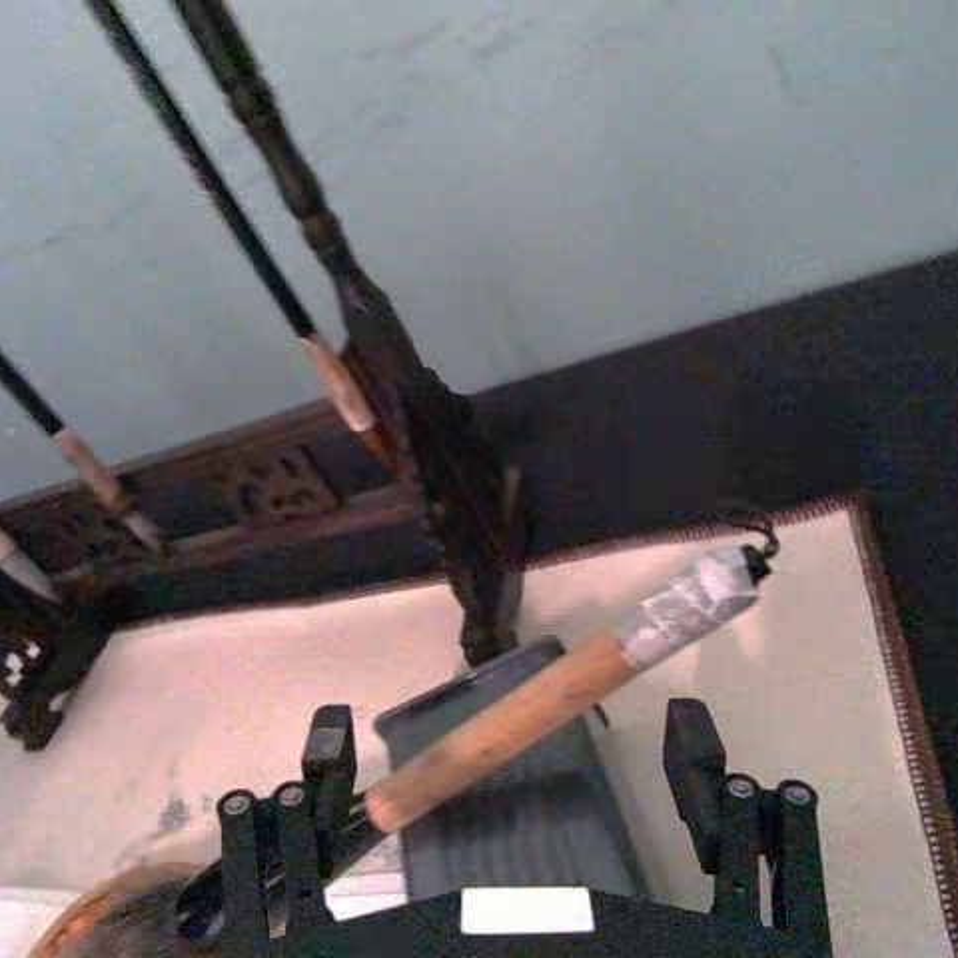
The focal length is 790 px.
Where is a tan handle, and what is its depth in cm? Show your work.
Location: (593, 669)
Edge pixels: (484, 712), (514, 757)
Size in the image = √((514 − 484)² + (757 − 712)²) = 54 px
Actual size ≈ 1.3 cm
Distance from the camera = focal length × actual size / size in the image = 790 × 1.3 / 54 = 19.0 cm
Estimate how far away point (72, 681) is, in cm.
41.0
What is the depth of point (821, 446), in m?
0.313
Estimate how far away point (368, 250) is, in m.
0.425
